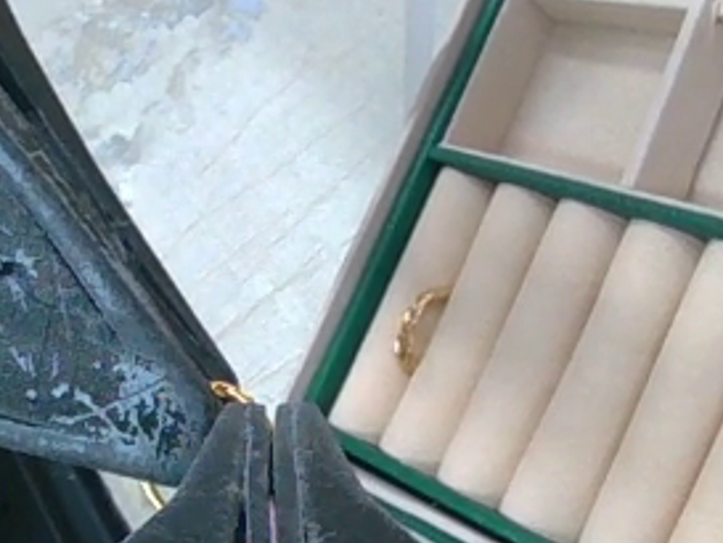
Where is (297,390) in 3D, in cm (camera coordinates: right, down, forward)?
(-1.4, 2.6, 25.0)

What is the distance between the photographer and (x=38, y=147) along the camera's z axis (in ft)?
0.472

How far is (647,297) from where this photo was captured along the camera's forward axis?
21.7 cm

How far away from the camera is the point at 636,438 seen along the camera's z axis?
0.209 metres

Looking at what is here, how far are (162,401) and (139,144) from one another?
291mm

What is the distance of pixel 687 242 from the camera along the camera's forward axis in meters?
0.216

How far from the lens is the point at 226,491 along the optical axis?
0.352 feet

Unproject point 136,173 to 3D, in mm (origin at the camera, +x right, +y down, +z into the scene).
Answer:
(-83, -36, 417)

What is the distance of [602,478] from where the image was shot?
0.212 m

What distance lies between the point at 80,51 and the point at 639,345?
321 mm

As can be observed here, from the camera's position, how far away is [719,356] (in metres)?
0.205

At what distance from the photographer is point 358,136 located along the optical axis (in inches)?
13.92

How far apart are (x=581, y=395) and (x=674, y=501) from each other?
27 mm

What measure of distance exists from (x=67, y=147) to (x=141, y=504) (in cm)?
23.0

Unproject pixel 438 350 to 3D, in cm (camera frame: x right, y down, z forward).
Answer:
(1.6, 1.7, 24.1)

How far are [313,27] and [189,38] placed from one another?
63mm

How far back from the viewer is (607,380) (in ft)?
0.711

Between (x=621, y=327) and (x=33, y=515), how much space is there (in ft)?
0.751
